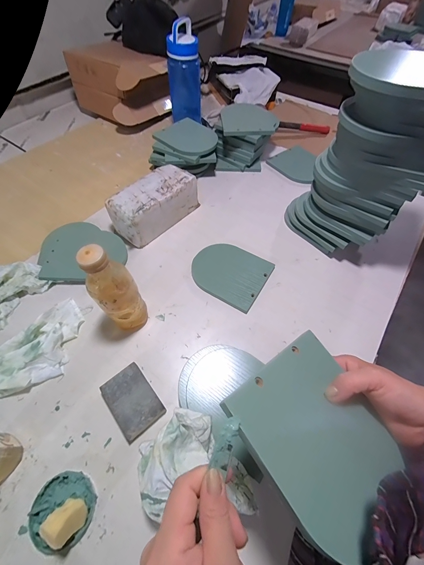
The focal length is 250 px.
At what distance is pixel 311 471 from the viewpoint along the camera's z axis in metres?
0.212

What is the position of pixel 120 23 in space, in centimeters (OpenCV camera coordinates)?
(-33.4, -94.4, 90.5)

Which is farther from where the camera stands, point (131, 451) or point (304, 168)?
point (304, 168)

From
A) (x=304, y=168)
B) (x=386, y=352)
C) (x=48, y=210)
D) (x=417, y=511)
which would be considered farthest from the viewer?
(x=386, y=352)

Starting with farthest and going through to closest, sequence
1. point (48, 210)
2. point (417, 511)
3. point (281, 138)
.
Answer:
point (281, 138) → point (48, 210) → point (417, 511)

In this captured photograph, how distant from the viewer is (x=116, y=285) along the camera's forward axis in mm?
389

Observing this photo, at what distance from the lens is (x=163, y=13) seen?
33.97 inches

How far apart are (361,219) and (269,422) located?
0.456m

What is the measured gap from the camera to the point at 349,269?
0.594 metres

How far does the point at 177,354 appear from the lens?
47.6 cm

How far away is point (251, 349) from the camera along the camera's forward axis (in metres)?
0.485

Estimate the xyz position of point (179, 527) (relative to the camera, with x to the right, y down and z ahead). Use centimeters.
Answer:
(-2.2, 16.3, 16.5)

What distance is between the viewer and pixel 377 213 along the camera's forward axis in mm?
480

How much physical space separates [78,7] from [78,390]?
1368 millimetres

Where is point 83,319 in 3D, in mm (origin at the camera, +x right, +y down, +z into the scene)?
(-263, 77, 511)

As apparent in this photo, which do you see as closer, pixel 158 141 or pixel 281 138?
pixel 158 141

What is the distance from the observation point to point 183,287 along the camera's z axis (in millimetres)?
559

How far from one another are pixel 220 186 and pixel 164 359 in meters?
0.539

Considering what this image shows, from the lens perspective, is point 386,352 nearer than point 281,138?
No

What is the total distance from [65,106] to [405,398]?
143.1 centimetres

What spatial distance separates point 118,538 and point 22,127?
4.140 ft

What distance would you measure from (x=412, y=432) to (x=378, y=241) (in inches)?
20.37

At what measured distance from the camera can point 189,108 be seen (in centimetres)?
91.4
